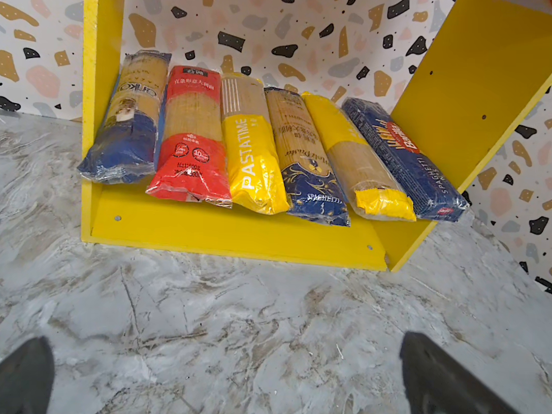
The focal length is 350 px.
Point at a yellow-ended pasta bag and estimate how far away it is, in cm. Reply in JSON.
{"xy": [254, 180], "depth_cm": 39.0}
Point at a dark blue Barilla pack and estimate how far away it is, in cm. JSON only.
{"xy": [440, 204], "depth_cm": 45.5}
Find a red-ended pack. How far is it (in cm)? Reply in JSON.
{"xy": [192, 178], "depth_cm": 36.7}
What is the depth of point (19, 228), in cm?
46.6
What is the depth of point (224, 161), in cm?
40.9
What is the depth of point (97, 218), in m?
0.498
